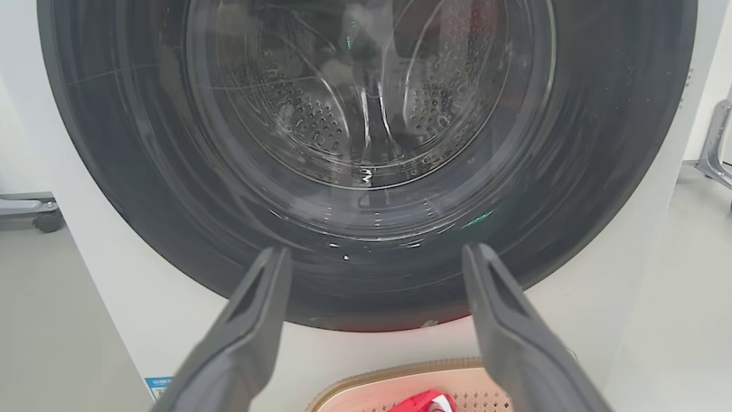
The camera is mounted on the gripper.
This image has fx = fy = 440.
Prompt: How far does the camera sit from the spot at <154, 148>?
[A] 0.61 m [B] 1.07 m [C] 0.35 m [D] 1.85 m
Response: C

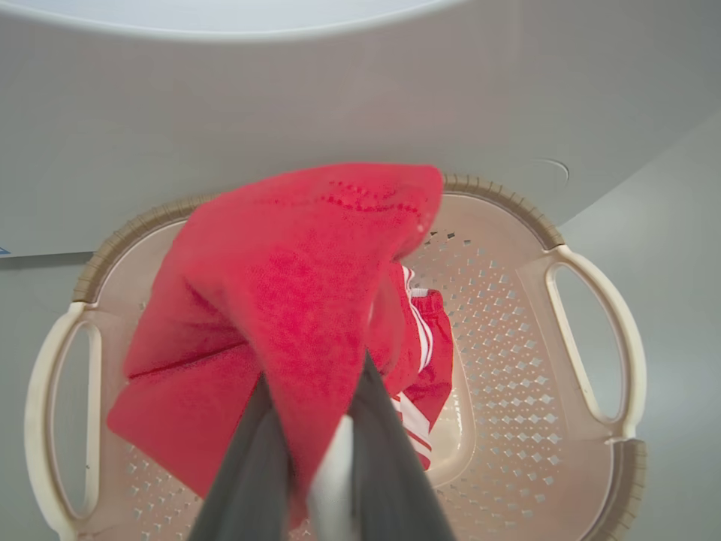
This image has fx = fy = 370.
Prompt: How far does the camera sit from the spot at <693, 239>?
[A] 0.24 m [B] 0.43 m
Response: B

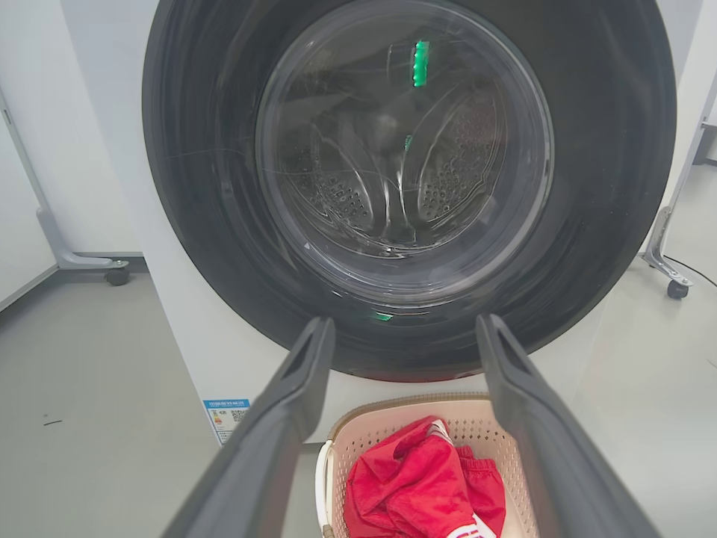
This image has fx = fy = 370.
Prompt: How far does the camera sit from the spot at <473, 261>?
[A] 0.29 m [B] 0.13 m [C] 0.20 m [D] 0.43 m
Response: D

